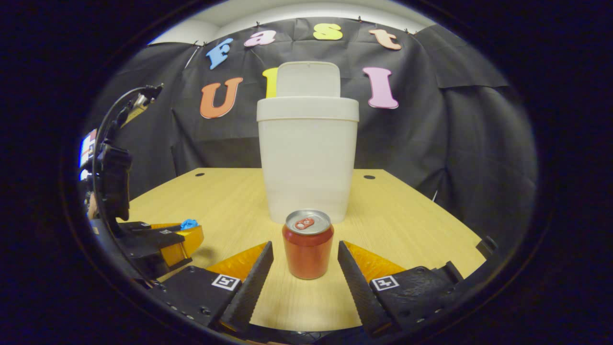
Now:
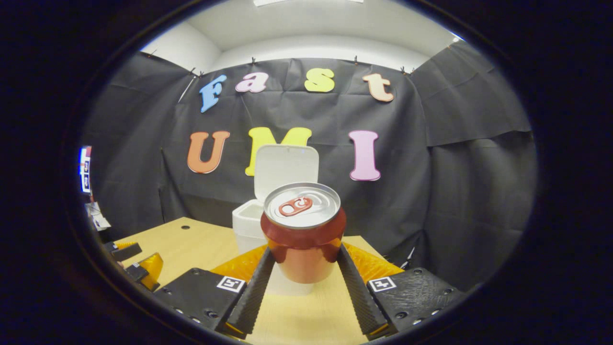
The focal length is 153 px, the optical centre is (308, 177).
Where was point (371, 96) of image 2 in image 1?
[380, 44]
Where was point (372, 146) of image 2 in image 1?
[387, 80]
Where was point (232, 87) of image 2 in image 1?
[240, 45]
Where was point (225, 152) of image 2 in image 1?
[239, 94]
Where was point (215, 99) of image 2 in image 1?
[224, 56]
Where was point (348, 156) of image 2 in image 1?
[364, 87]
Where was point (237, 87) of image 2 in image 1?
[246, 43]
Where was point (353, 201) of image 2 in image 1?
[372, 130]
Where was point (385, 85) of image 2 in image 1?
[391, 38]
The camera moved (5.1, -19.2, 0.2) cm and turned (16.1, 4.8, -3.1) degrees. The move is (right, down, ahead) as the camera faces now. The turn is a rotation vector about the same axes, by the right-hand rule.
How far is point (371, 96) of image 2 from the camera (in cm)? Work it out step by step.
Match in image 1: (380, 44)
Lens distortion: too large to triangulate
Depth by eye ≈ 78.0 cm
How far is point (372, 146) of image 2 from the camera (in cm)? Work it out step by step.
Match in image 1: (387, 80)
Lens distortion: too large to triangulate
Depth by eye ≈ 77.3 cm
